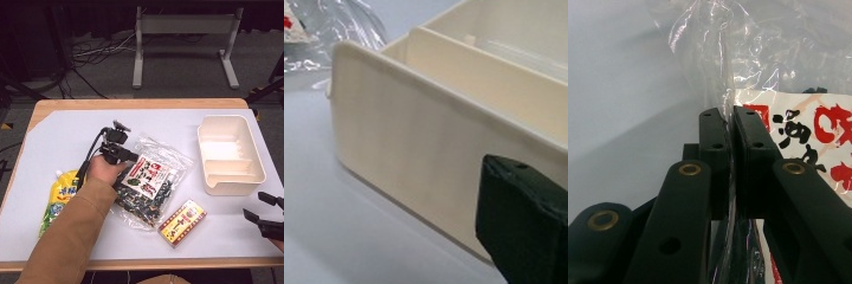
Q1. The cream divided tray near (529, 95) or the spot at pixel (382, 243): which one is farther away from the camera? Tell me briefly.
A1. The cream divided tray near (529, 95).

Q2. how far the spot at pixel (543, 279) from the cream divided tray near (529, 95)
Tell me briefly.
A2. Just about 161 mm.

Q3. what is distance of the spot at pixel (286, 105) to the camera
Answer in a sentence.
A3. Its depth is about 254 mm.

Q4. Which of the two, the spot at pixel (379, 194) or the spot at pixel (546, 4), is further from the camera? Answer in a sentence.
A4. The more distant is the spot at pixel (546, 4).

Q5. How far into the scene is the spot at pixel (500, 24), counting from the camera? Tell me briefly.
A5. Around 352 mm.

